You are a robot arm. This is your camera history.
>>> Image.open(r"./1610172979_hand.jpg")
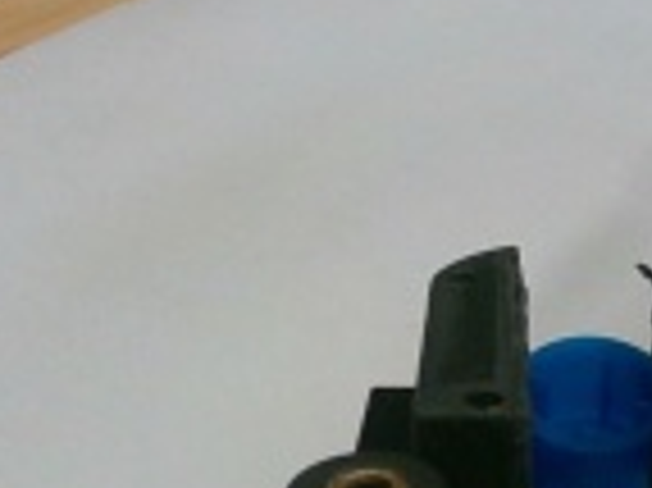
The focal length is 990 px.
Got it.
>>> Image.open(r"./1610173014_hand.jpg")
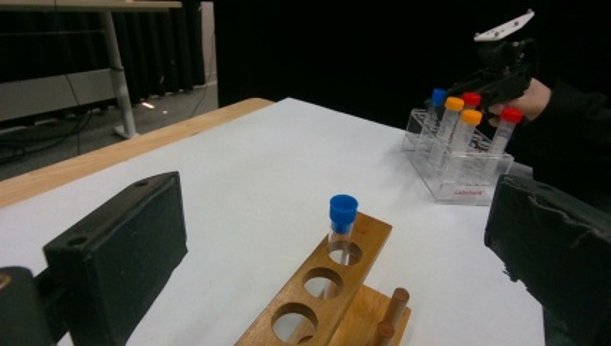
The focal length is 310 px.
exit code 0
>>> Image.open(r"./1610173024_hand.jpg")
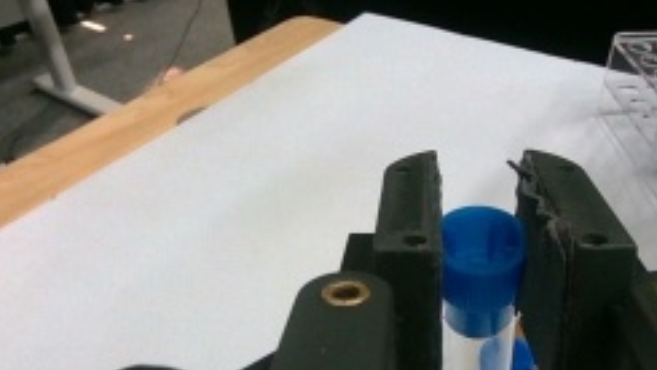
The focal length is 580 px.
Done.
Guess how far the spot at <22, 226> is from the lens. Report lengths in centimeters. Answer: 41.2
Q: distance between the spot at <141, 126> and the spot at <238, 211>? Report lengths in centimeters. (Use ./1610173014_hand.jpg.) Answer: 189.7
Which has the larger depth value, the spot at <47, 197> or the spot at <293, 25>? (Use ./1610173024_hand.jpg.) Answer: spot at <293, 25>
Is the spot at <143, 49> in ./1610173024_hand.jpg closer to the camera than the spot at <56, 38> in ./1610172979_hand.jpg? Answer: No.
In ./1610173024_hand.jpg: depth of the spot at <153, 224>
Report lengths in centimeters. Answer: 40.5
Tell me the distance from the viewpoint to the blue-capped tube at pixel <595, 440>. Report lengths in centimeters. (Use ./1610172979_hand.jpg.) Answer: 8.3
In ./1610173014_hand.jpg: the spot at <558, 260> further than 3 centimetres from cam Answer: Yes.
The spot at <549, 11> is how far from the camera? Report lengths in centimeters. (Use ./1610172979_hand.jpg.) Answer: 48.9
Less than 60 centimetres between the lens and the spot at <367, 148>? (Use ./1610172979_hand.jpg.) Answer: Yes.
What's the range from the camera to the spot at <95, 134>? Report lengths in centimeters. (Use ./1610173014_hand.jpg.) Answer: 181.3
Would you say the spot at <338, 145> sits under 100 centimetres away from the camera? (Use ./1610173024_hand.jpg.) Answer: Yes.
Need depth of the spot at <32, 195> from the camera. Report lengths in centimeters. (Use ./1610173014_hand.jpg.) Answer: 37.7
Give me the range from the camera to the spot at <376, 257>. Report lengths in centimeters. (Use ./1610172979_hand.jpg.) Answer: 33.4
